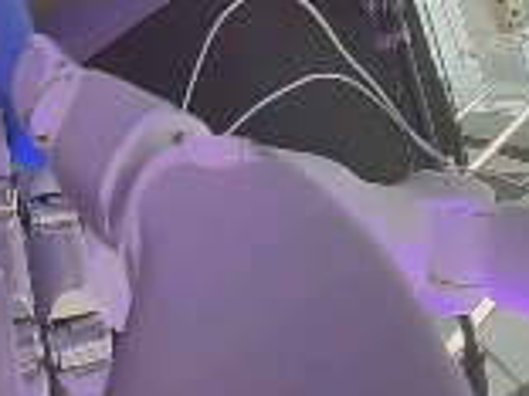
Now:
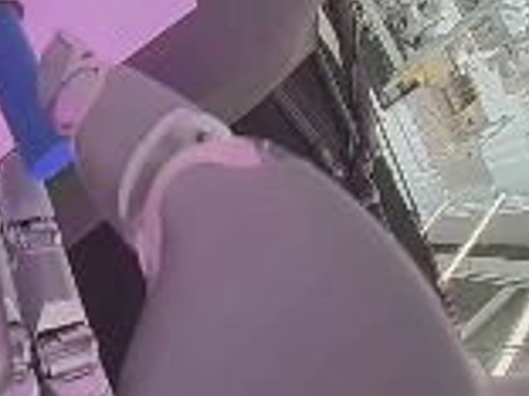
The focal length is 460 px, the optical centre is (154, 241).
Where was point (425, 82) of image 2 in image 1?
out of view
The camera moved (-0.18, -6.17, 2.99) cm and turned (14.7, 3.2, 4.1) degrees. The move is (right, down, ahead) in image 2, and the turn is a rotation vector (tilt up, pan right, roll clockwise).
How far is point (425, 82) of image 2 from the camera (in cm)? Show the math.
Match in image 1: out of view, so can't triangulate
Estimated depth ≈ 283.0 cm
